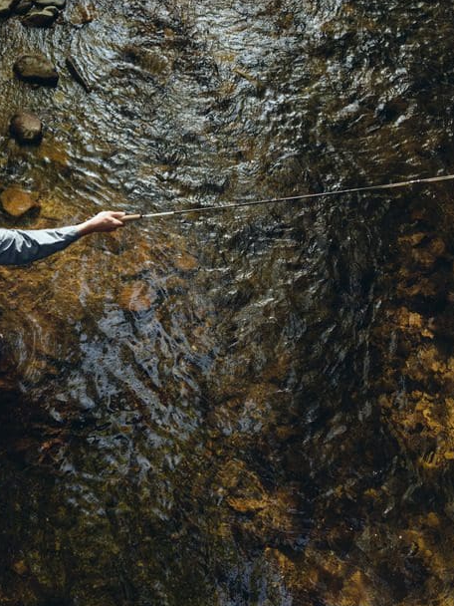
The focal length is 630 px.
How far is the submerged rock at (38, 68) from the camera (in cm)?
510.2
